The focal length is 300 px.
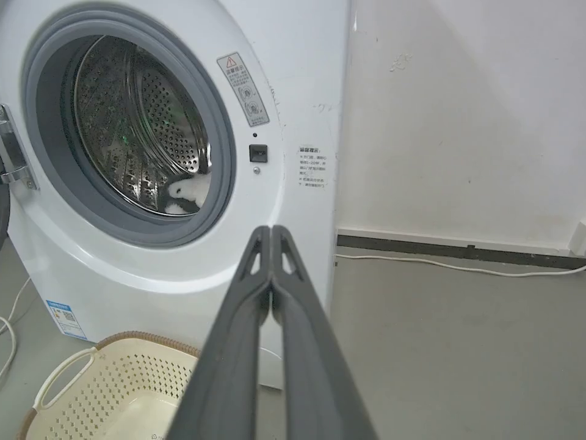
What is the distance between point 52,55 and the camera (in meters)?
0.351

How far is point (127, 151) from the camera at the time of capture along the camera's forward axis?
1.973 ft

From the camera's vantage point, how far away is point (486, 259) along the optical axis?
36.20 inches

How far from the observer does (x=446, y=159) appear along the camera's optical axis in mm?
825

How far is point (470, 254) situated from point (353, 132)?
499 millimetres

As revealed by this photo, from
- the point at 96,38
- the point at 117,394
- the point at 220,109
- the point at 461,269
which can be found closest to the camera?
the point at 220,109

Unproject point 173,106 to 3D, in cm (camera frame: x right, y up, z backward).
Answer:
(-29.9, 28.4, -71.7)

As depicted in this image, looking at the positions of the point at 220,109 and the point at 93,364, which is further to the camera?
the point at 93,364

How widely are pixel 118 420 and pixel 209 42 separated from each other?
2.123 ft

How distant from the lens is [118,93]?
565mm

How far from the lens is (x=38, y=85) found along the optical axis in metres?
0.373

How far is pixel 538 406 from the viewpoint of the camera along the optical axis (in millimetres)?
574

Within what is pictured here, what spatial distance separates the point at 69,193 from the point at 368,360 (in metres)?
0.662

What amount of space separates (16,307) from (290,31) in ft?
3.301

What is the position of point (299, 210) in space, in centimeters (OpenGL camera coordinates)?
(0.7, 1.2, -36.6)

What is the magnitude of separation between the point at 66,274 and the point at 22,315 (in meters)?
0.396

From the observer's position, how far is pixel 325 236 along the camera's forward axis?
1.234 ft

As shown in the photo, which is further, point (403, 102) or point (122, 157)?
point (403, 102)

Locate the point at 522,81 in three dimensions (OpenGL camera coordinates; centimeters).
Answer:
(52.7, 31.8, -71.6)

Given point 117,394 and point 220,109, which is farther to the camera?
point 117,394

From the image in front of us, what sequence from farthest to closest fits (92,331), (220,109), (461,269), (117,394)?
(461,269) → (92,331) → (117,394) → (220,109)

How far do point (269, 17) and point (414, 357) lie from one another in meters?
0.682

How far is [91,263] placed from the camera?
508mm
